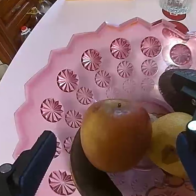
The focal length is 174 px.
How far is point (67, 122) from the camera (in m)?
0.198
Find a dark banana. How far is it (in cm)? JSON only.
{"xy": [92, 186], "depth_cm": 13.8}
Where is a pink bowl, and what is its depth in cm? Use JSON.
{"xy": [36, 99], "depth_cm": 18.3}
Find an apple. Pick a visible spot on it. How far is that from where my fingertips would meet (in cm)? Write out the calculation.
Where the fingertips would meet: at (113, 132), depth ~ 13.1 cm
Apple: at (115, 134), depth ~ 12.9 cm
Forward = object depth - fingertip depth = 12.9 - 13.1 = -0.2 cm
Right of the fingertips ~ 0.1 cm
Down from the fingertips ~ 0.1 cm
Total distance = sqrt(forward**2 + right**2 + down**2) = sqrt((-0.2)**2 + 0.1**2 + 0.1**2) = 0.2 cm
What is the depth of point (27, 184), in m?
0.071
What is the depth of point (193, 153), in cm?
8.3
